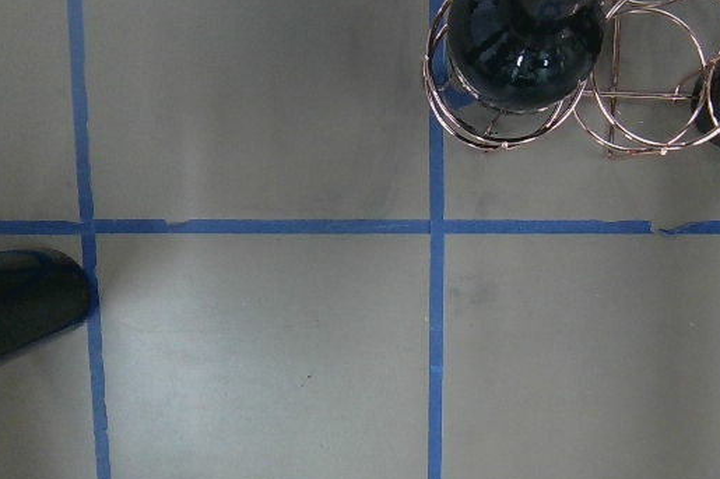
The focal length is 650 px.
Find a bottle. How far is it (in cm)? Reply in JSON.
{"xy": [527, 10], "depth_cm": 24.1}
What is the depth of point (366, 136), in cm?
45.0
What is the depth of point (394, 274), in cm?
46.4
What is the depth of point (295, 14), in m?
0.44
